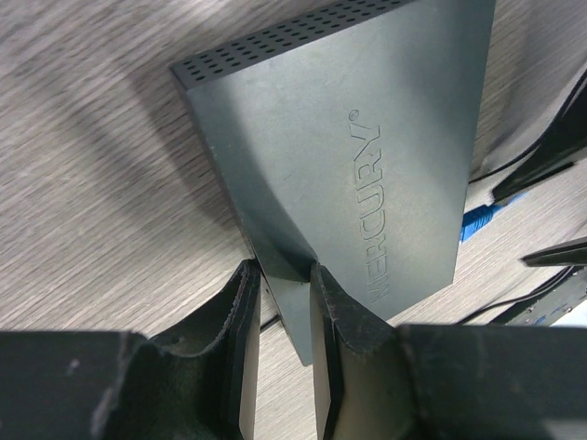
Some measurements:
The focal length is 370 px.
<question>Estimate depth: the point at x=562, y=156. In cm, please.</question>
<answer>It's 15.4 cm away.</answer>
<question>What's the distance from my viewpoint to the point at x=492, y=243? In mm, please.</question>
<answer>About 267 mm from the camera.</answer>
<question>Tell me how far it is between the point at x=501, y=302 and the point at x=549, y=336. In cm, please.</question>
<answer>Just about 36.9 cm.</answer>
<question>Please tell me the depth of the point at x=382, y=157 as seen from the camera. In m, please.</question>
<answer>The point at x=382, y=157 sits about 0.129 m away.</answer>
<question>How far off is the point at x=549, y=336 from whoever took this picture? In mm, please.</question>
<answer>Approximately 34 mm.</answer>
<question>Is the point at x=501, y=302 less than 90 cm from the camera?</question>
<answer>Yes</answer>
